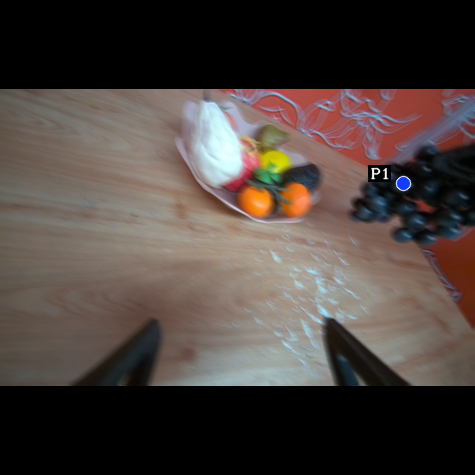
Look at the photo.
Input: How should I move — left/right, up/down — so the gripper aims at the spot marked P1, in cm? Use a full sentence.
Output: Lining up the fingers on the spot marked P1 means moving them 20.3 centimeters to the right and 4.6 centimeters up.
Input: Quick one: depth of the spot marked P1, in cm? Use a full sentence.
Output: The depth of the spot marked P1 is 20.6 centimeters.
